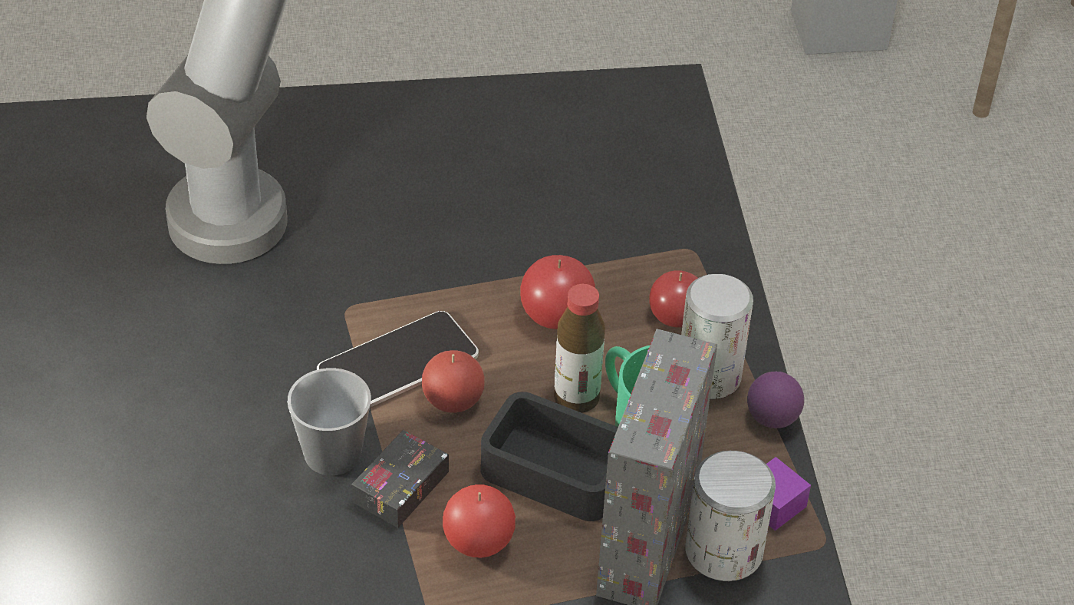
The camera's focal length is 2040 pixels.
Operator: i need the depth for the phone at (402, 355)
Use a full sentence.
Robot: The camera is separated from the phone at (402, 355) by 2.09 m.
Operator: Distance, the can at (720, 324) to the phone at (402, 355)? Reply in plain English.
Robot: Straight-line distance, the can at (720, 324) to the phone at (402, 355): 0.33 m.
Operator: Give the 3D distance separating the tray at (548, 454) and point (28, 34). Use a full sentence.
Robot: The tray at (548, 454) and point (28, 34) sit about 1.87 m from each other.
Operator: how far apart point (355, 361) and point (178, 319)
Use a full sentence.
Robot: A string stretched from point (355, 361) to point (178, 319) would measure 0.20 m.
Operator: Now determine: the tray at (548, 454) or point (907, 133), which is farther from the camera? Use a full sentence.
Robot: In this photo, of the tray at (548, 454) and point (907, 133), the more distant one is point (907, 133).
Operator: does the can at (720, 324) exceed 5 m in distance from the camera
Robot: no
Operator: Estimate the distance between the camera and point (178, 319). Use a full sentence.
Robot: The depth of point (178, 319) is 2.13 m.
